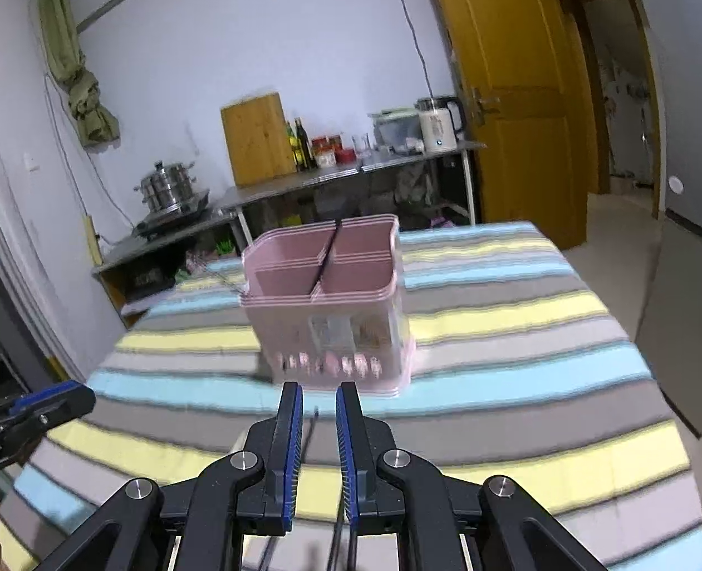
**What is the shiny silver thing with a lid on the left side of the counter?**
A cooking pot.

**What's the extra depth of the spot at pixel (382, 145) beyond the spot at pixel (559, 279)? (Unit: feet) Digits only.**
4.2

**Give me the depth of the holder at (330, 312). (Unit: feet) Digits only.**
0.9

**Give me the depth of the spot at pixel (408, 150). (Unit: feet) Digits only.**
4.8

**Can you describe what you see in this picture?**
A pink divided container and some dark sticks are on a table with a striped cover, with a kitchen counter, a pot, a kettle and an open wooden door behind it.

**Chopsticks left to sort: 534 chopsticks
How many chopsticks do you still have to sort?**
I still have 534 chopsticks to sort.

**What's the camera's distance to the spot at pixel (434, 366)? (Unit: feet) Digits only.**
1.1

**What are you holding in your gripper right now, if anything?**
Nothing.

